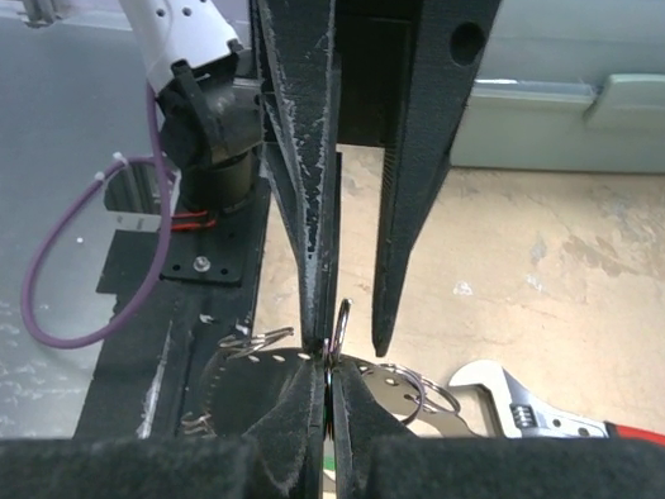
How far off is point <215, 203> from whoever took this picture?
Its depth is about 49.1 cm.
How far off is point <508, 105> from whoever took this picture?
Its depth is about 50.0 cm.
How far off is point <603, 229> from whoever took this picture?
Its depth is about 54.9 cm.
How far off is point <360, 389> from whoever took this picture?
Its depth is about 10.6 cm.
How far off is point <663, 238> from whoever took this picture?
Its depth is about 54.8 cm.
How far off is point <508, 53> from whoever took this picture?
Its depth is about 46.9 cm.
